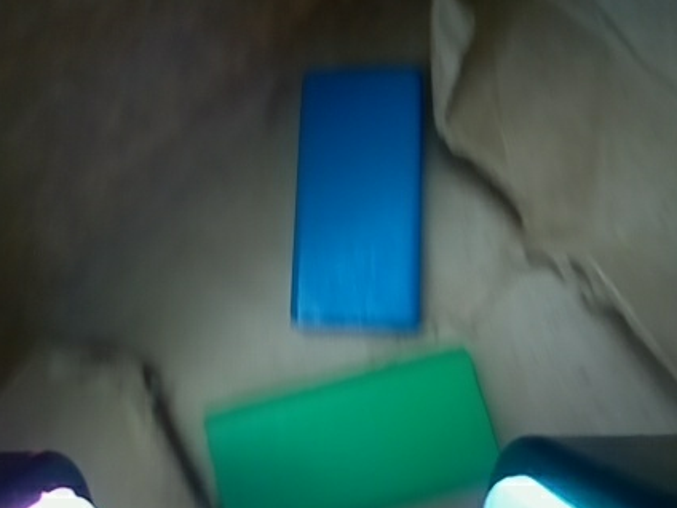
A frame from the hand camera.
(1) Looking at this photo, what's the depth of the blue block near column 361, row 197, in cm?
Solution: 12.5
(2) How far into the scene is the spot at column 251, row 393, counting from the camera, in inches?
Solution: 4.9
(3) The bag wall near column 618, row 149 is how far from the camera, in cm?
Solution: 13.3
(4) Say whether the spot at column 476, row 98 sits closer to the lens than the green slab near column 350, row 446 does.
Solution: nope
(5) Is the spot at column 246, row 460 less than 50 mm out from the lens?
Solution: nope
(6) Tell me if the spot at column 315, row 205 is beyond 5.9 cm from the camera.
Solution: yep
